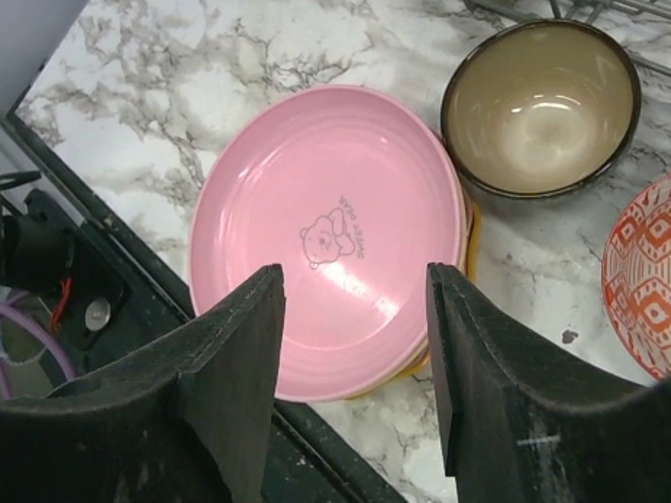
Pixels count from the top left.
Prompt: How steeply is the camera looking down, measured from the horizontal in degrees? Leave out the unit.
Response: 58

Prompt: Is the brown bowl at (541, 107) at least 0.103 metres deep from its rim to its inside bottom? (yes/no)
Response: No

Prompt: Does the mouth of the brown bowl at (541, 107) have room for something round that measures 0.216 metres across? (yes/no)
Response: No

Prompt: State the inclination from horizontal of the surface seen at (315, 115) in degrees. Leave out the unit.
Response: 35

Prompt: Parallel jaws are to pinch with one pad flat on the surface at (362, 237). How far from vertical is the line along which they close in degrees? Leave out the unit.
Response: 5

